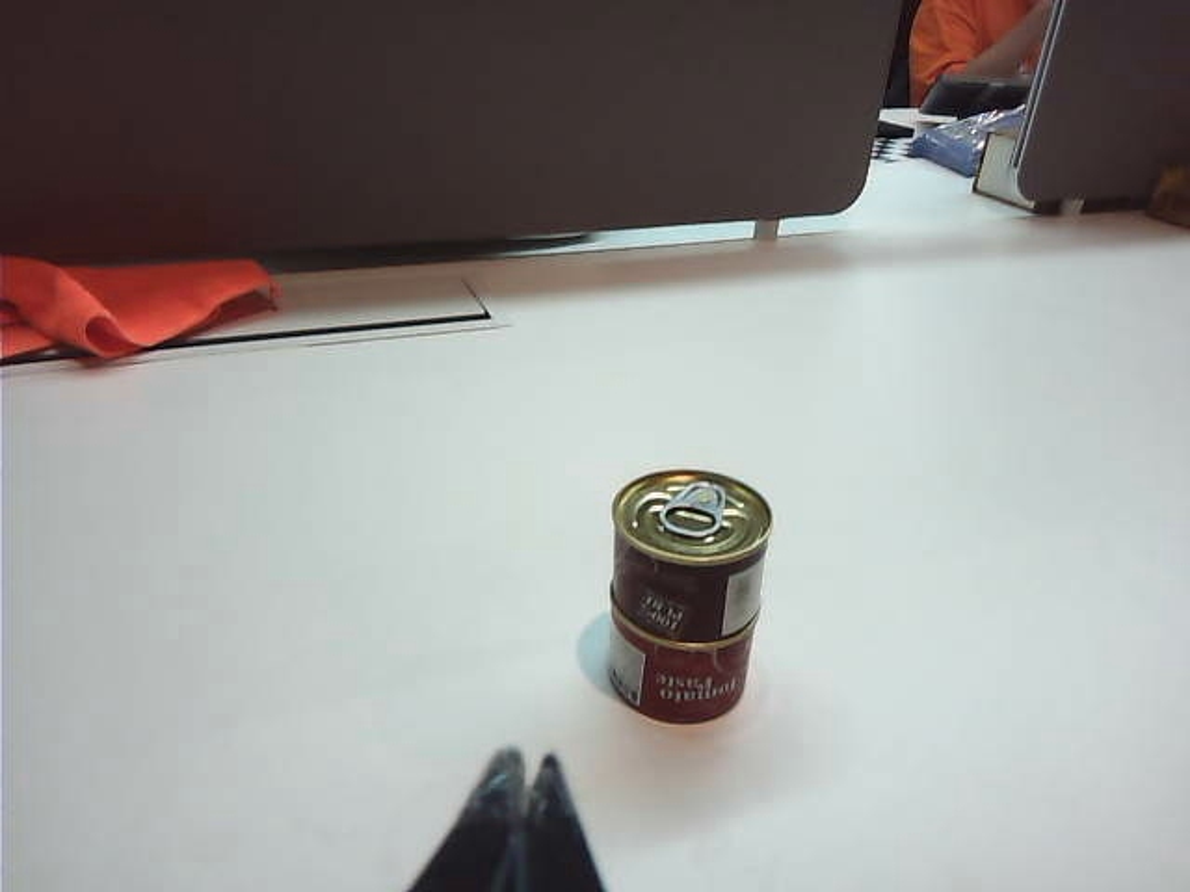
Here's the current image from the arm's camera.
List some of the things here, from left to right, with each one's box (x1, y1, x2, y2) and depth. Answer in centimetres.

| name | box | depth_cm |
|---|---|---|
| red cloth | [0, 256, 275, 359] | 51.4 |
| tomato paste can | [608, 604, 757, 723] | 28.9 |
| tomato paste can | [612, 470, 772, 643] | 27.1 |
| blue plastic bag | [909, 106, 1025, 177] | 115.9 |

